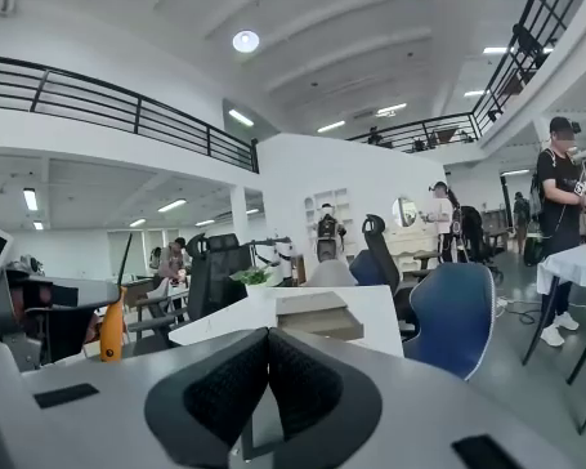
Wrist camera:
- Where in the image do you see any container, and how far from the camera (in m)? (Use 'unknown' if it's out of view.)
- 312,315, 0.62 meters
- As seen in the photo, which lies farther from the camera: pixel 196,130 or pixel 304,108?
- Pixel 304,108
